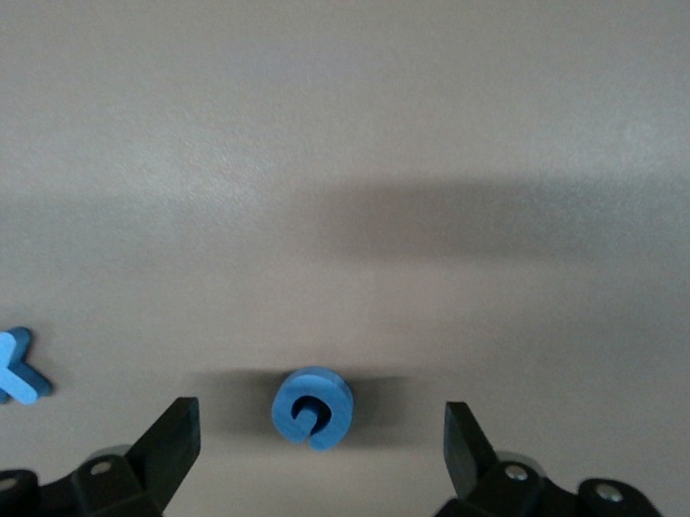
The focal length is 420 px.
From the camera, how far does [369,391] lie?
6.77 inches

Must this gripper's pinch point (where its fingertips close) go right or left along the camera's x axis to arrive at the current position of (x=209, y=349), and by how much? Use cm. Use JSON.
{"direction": "left", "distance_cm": 4.7}

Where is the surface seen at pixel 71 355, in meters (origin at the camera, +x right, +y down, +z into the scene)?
(-0.117, 0.039, 0.174)

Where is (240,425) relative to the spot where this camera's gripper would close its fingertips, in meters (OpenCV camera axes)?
(-0.035, 0.007, 0.012)

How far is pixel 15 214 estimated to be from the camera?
0.166 meters

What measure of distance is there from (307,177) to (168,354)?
0.306 ft

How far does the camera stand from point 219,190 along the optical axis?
16.1 cm

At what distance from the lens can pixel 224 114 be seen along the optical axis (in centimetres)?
15.7

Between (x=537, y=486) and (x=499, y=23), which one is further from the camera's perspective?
(x=499, y=23)

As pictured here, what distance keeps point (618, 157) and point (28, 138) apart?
0.225 metres

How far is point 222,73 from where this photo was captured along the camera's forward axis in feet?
0.508

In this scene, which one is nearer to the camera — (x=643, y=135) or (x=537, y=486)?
(x=537, y=486)

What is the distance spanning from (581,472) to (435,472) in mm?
61

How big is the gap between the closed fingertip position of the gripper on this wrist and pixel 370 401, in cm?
2.2

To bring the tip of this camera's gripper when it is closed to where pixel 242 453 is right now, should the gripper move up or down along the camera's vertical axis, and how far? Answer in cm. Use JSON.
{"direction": "down", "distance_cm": 2.0}

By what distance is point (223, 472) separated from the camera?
0.180m

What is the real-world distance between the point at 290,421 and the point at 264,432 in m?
0.018

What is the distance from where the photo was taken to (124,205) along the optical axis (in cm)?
16.4

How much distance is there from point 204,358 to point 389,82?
13.1 cm

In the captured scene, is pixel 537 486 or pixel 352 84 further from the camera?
pixel 352 84

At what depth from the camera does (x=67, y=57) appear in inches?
6.14

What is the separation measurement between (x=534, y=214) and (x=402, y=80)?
0.232 ft

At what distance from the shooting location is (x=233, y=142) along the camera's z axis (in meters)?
0.159

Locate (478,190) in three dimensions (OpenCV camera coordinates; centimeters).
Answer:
(4.9, -2.8, 15.8)

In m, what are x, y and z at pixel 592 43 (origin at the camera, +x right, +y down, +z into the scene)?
(0.088, -0.079, 0.149)
